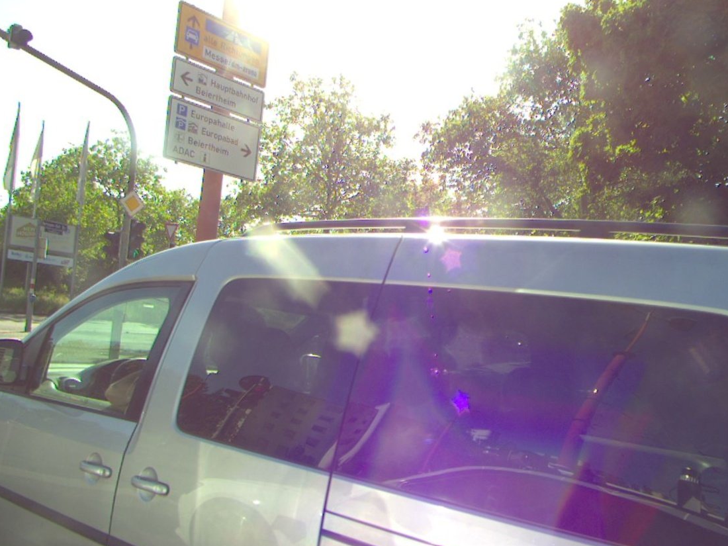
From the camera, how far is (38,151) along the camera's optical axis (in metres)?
39.0

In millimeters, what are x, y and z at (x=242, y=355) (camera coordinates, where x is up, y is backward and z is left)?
(-260, -2147, 388)

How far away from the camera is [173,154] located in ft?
43.3

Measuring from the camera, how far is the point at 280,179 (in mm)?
35668

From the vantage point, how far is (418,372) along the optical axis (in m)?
1.78

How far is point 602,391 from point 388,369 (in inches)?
23.8

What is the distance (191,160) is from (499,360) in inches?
494

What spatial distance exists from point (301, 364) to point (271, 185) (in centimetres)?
3607

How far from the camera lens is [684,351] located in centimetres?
132

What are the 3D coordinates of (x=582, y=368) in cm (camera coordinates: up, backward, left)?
(-22, -150, -52)

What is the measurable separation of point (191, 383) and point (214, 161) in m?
11.1

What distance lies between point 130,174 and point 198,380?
132 ft

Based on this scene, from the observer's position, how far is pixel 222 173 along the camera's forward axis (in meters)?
13.9

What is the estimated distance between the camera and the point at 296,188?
36624mm

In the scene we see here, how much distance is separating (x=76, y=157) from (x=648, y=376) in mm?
45388

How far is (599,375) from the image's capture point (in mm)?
1483

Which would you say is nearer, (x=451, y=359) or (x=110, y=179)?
(x=451, y=359)

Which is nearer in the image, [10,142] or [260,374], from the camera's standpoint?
[260,374]

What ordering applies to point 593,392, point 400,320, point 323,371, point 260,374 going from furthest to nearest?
point 260,374 > point 323,371 > point 400,320 > point 593,392

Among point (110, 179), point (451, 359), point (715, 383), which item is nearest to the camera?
point (715, 383)

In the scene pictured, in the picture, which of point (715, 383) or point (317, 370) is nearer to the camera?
point (715, 383)

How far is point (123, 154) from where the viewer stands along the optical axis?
4250 cm

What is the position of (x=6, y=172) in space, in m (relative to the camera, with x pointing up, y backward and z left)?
(4.78, -35.99, 18.05)
